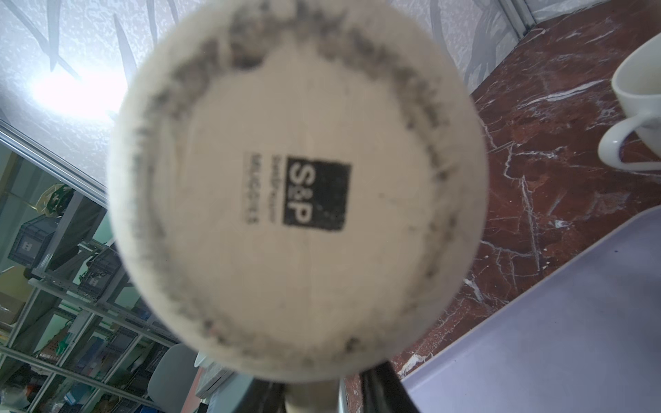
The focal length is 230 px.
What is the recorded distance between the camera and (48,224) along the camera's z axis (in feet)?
6.118

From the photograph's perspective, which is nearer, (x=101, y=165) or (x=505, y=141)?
(x=505, y=141)

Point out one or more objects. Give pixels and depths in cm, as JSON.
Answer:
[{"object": "bright glare", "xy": [68, 95], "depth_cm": 56.4}]

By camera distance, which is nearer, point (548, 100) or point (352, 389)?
point (352, 389)

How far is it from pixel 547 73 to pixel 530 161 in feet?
0.641

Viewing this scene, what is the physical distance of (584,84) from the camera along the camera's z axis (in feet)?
1.098

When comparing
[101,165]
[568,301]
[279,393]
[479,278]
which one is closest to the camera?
[279,393]

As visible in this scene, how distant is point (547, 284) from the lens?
0.227 metres

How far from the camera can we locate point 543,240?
10.29 inches

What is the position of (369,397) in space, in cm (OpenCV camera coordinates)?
(1.4, 5.2, 6.9)

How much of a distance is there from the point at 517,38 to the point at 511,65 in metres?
0.170

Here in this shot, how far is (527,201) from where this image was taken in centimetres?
30.0

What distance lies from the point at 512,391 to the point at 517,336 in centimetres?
4.6

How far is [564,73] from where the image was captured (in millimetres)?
375

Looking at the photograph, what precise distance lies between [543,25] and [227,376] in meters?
1.103

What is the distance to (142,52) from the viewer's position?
0.545 metres

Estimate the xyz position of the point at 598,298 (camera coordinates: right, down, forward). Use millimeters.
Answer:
(240, 73, 201)

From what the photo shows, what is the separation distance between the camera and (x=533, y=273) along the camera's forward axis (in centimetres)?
25.2
